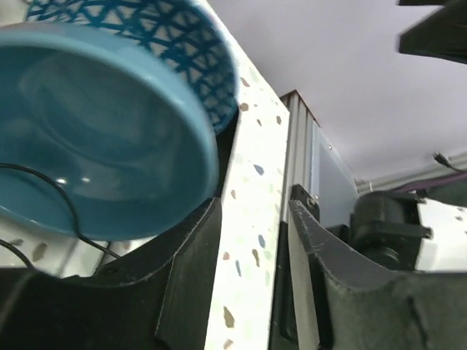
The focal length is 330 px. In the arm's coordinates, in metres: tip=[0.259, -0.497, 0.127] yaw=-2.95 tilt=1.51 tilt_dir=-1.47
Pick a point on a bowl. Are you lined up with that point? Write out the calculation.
Bowl: at (132, 4)
Going straight down, the gripper lands at: (104, 254)
Gap right in the picture ≈ -0.066 m, ignoring height (the point only appears right of the landing spot because of the viewpoint)
Gap up in the picture ≈ 0.123 m
Picture right, in the arm's axes = (cos(yaw), sin(yaw)) = (cos(-2.95), sin(-2.95)) = (-0.982, -0.190)
Picture up, in the arm's axes = (-sin(yaw), cos(yaw)) = (0.190, -0.982)
Move = gap right * picture right + gap up * picture up = -0.066 * (-0.982, -0.190) + 0.123 * (0.190, -0.982) = (0.088, -0.108) m
Goal = tip + move = (0.259, -0.497) + (0.088, -0.108) = (0.347, -0.605) m
Distance to move = sqrt(0.088^2 + (-0.108)^2) = 0.139 m
Lined up (within 0.02 m)? 0.139 >= 0.02, so no
